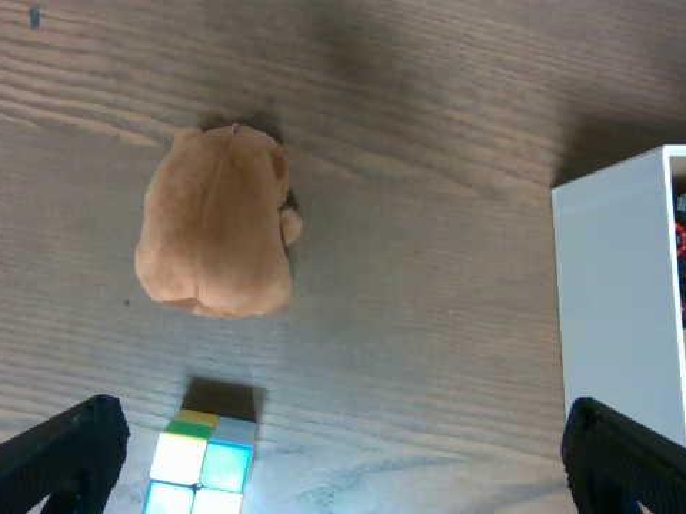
Is the surface at (69, 279) nearer than 9 inches to the camera or not? Return a boolean.

False

Find a colour cube. Give the pixel, then the depth in inches.

(205, 457), 9.9 inches

What's the spatial distance between the surface at (56, 419) and the brown plush toy at (217, 222)? Use inches.

6.0

Estimate how far from the lens the surface at (256, 267) is. Use inches.

9.4

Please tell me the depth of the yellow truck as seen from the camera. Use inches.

Not in the image.

